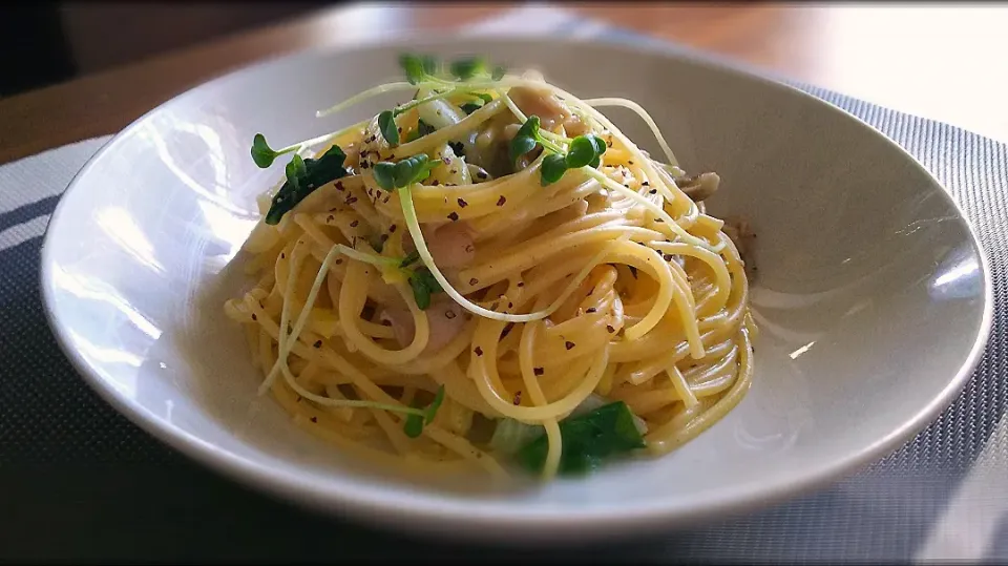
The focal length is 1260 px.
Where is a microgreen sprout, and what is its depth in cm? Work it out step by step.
Location: (403, 171)
Edges: (375, 179), (440, 162)
Span in the image = sqrt((440 - 375)^2 + (179 - 162)^2) = 67 px
Physical span ≈ 1.7 cm
Distance = focal length * physical span / span in the image = 1260 * 1.7 / 67 = 32.0 cm
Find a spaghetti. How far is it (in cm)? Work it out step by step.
Location: (494, 283)
Edges: (246, 245), (750, 320)
Span in the image = sqrt((750 - 246)^2 + (320 - 245)^2) = 510 px
Physical span ≈ 13.2 cm
Distance = focal length * physical span / span in the image = 1260 * 13.2 / 510 = 32.6 cm
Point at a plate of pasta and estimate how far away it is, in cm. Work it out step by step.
Location: (512, 288)
Edges: (49, 266), (990, 302)
Span in the image = sqrt((990 - 49)^2 + (302 - 266)^2) = 942 px
Physical span ≈ 24.6 cm
Distance = focal length * physical span / span in the image = 1260 * 24.6 / 942 = 32.9 cm
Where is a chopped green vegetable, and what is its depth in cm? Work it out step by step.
Location: (587, 440)
Edges: (520, 462), (634, 424)
Span in the image = sqrt((634 - 520)^2 + (462 - 424)^2) = 120 px
Physical span ≈ 2.9 cm
Distance = focal length * physical span / span in the image = 1260 * 2.9 / 120 = 30.4 cm
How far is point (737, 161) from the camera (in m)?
0.399
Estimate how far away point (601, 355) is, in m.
0.321
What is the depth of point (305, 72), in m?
0.427
